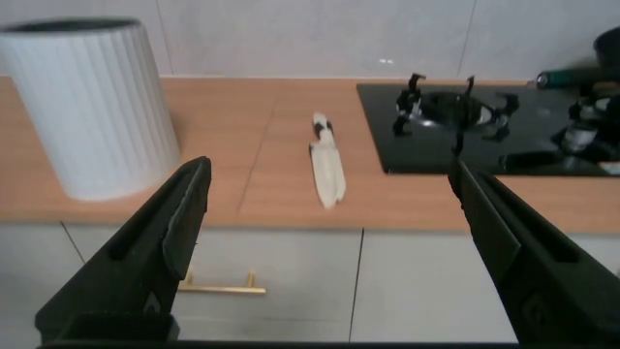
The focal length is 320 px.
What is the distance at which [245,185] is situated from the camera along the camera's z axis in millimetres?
408

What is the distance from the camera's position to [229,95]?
0.70 metres

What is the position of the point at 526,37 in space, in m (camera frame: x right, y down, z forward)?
(0.576, -0.364, 0.825)

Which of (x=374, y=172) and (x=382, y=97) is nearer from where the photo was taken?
(x=374, y=172)

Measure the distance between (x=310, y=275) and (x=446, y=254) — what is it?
0.20 metres

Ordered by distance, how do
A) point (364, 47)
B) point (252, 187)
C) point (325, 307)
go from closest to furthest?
point (252, 187) < point (325, 307) < point (364, 47)

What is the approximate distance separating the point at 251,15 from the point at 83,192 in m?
0.61

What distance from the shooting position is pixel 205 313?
0.54 metres

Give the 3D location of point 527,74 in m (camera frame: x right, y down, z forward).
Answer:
(0.617, -0.284, 0.880)

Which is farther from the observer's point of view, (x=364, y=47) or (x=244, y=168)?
(x=364, y=47)

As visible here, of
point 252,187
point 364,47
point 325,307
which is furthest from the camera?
point 364,47

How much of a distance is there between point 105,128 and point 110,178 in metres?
0.07

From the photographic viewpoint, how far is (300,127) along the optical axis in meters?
0.56

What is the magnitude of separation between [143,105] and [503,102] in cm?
68.6

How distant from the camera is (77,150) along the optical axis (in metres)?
0.36

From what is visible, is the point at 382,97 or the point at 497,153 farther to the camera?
the point at 382,97

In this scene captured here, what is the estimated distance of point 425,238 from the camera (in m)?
0.43

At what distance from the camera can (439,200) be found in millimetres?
390

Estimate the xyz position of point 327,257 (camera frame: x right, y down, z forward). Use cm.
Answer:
(2.8, 11.9, 45.5)

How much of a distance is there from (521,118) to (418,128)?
227mm

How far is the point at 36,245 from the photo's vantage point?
429 millimetres

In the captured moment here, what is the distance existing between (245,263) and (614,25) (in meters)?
1.08

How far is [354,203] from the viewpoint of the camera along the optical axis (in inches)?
15.16
